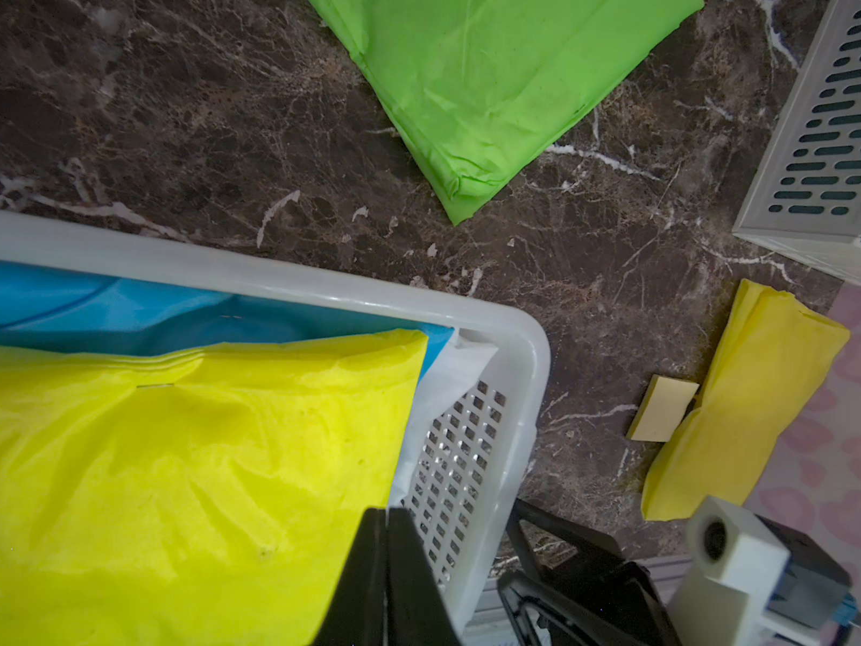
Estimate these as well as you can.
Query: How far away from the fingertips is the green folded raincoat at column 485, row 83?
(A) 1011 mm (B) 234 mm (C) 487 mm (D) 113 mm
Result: (B)
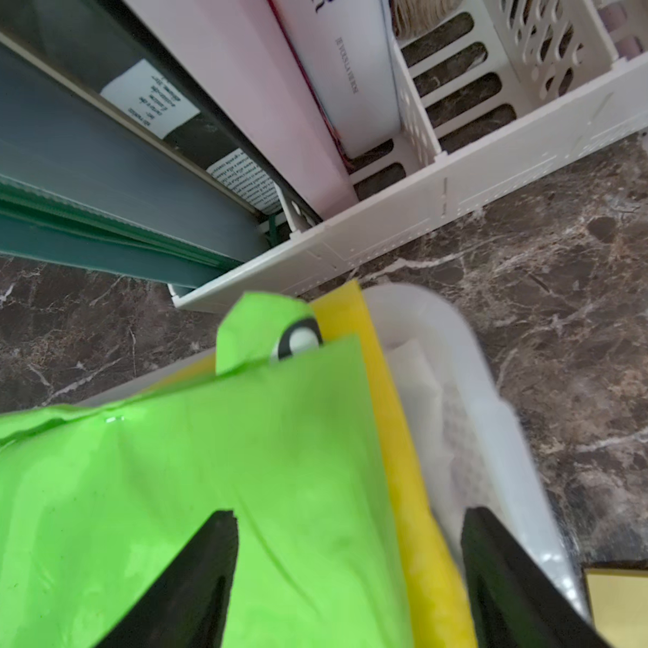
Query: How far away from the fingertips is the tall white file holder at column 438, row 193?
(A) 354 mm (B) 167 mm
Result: (B)
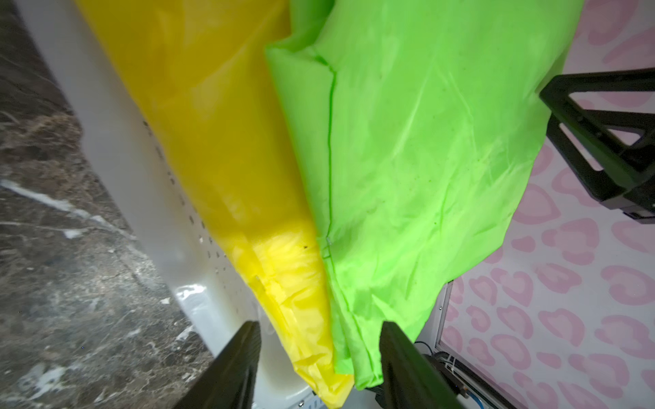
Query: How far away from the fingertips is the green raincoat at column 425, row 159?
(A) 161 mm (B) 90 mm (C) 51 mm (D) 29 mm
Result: (B)
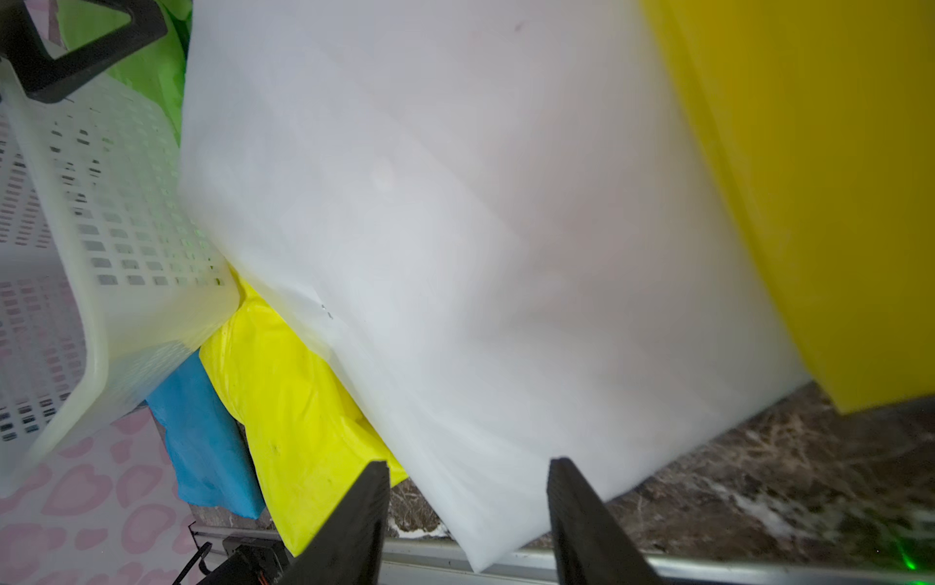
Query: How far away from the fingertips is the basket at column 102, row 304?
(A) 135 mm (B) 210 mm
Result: (B)
